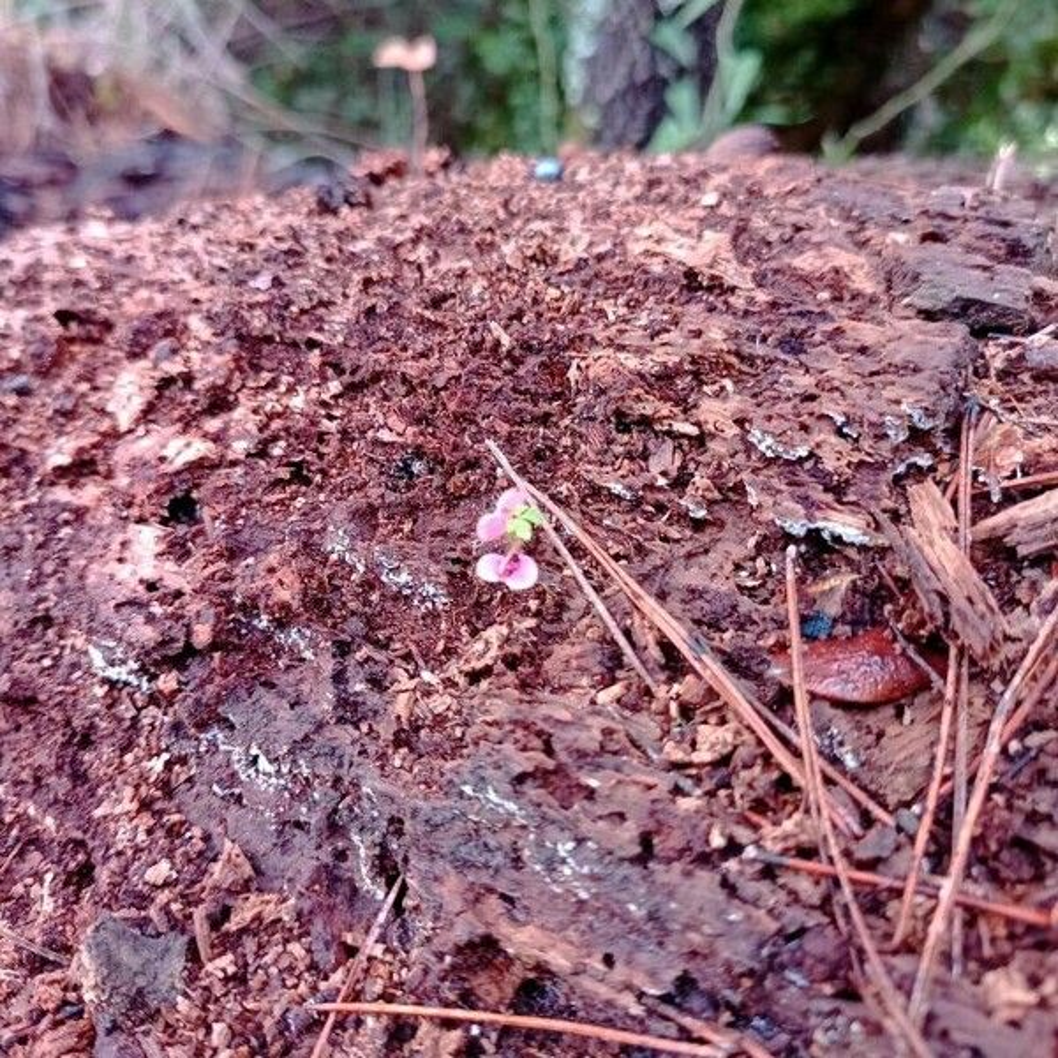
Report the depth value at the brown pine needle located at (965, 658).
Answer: 9.7 inches.
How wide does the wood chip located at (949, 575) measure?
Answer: 0.4 inches.
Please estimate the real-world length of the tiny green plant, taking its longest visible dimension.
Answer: 0.7 inches.
